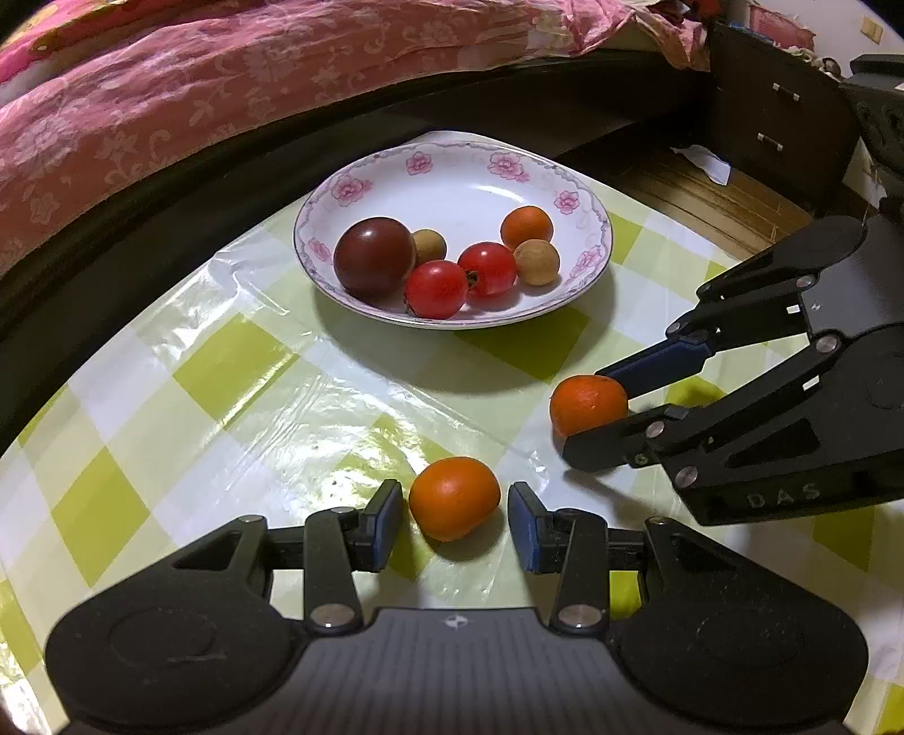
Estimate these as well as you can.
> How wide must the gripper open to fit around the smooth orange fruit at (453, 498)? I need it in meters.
0.033
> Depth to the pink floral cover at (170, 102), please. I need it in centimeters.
16.5
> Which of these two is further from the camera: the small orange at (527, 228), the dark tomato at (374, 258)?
small orange
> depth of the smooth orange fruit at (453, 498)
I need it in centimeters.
14.1
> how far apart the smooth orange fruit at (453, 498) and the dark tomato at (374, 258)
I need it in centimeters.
11.4
